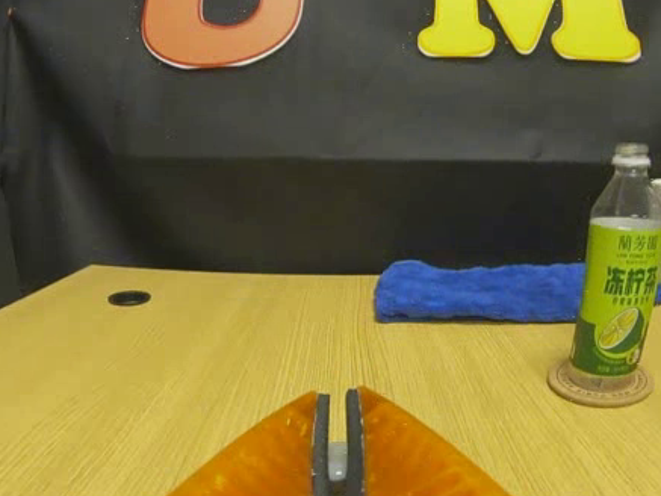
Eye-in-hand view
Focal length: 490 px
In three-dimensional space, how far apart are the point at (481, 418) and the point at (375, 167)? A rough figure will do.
around 0.43 metres
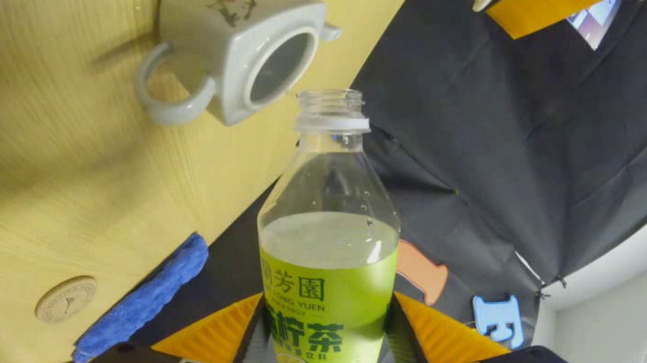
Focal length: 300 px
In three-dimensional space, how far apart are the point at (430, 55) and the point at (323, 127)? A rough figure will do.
around 0.87 metres
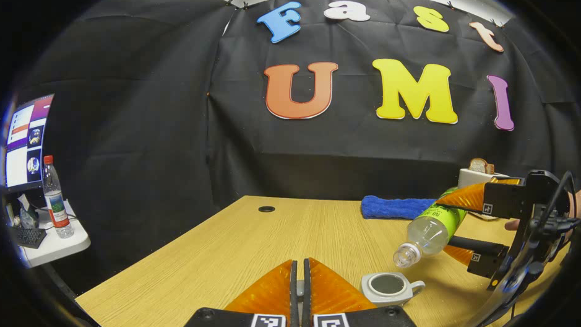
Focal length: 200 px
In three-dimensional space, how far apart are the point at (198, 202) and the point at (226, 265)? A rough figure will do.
around 0.57 metres
